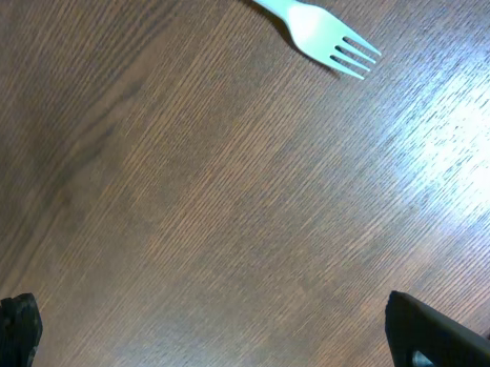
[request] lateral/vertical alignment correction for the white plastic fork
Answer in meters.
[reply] right: 0.069 m, up: 0.071 m
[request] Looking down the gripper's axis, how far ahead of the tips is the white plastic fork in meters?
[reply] 0.154 m
